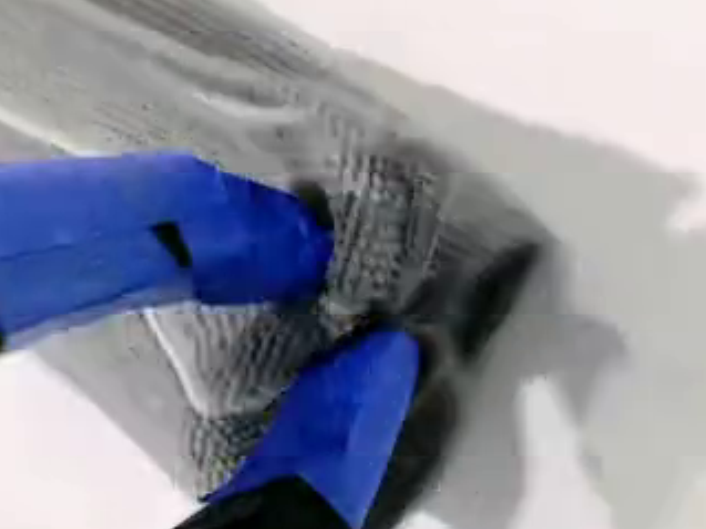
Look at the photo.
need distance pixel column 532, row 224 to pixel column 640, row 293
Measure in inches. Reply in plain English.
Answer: roughly 0.8 inches
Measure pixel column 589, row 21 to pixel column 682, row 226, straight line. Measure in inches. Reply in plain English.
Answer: That's roughly 1.4 inches.
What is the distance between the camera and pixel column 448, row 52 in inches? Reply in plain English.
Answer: It's about 6.5 inches away.
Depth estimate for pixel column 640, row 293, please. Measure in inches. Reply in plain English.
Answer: Somewhere near 6.3 inches.
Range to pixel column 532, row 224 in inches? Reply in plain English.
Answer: Somewhere near 6.5 inches.
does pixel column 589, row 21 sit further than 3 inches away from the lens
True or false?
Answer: True
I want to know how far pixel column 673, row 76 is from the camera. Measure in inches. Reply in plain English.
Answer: Somewhere near 5.8 inches.
